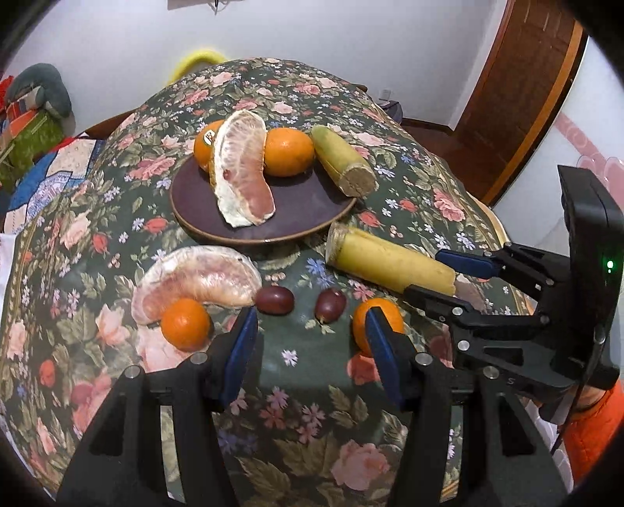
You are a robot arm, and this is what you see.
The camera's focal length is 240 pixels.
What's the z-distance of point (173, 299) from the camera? Close to 14.7cm.
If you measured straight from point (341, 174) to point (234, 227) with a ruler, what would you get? roughly 9.9cm
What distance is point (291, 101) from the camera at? Depth: 40.0cm.
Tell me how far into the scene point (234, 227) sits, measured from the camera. It's roughly 19.3cm from the lens.
